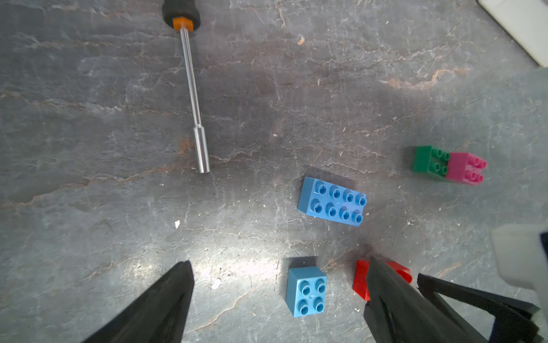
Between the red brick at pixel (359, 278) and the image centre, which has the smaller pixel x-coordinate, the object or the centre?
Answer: the centre
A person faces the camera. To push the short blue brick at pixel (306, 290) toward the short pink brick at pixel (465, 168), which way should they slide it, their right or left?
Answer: left
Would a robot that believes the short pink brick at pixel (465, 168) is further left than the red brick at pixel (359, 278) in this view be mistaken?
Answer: yes
